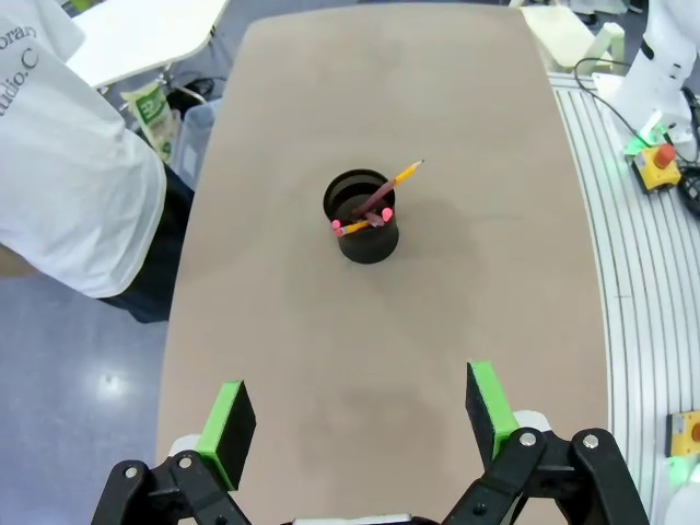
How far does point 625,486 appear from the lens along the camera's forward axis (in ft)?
0.232

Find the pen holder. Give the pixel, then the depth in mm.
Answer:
(363, 217), 437 mm

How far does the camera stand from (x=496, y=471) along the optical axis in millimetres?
86

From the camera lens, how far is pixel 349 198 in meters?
0.477

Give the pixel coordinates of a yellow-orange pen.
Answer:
(395,182)

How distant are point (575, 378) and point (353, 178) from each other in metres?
0.372

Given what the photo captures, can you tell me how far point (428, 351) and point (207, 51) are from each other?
255.1 centimetres

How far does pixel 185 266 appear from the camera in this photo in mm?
567

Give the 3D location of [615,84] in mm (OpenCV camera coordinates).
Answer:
(611, -431, 708)

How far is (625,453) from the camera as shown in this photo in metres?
0.484

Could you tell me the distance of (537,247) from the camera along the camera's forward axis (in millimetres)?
495

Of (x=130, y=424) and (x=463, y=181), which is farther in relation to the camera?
(x=130, y=424)

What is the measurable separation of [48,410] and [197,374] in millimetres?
1823

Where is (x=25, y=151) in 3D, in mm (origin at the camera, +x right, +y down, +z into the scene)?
(-461, -168, 405)

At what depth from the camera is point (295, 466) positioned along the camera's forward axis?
0.449 metres

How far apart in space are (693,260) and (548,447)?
0.768 meters

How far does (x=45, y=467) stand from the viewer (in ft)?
4.737

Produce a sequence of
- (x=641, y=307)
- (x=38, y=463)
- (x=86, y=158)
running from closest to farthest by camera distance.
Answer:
(x=86, y=158) < (x=641, y=307) < (x=38, y=463)

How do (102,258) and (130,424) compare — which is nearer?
(102,258)
